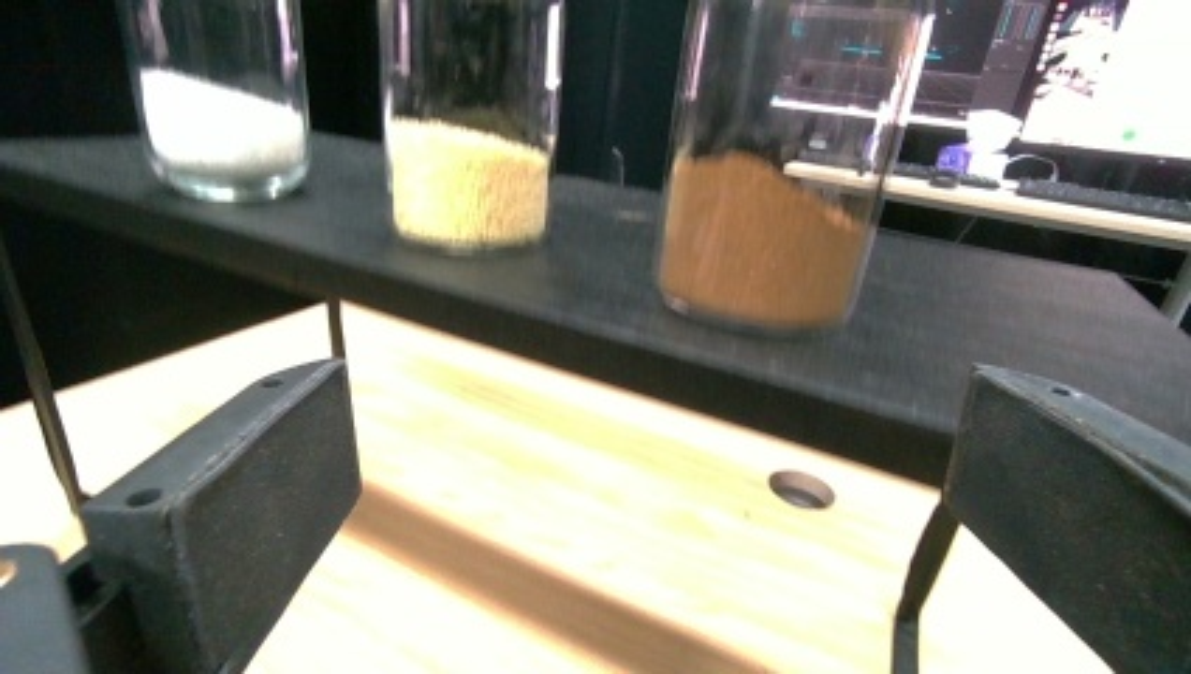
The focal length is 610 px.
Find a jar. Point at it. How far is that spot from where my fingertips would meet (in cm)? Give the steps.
Where the fingertips would meet: pixel (642, 383), depth ≈ 11.2 cm
Jar: pixel (804, 65), depth ≈ 13.5 cm
Forward = object depth - fingertip depth = 13.5 - 11.2 = 2.3 cm
Right of the fingertips ≈ 3.8 cm
Down from the fingertips ≈ -6.9 cm
Straight-line distance = √(forward² + right² + down²) = √(2.3² + 3.8² + (-6.9)²) = 8.2 cm
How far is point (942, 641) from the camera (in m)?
0.336
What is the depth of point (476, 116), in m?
0.182
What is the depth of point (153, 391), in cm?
49.6
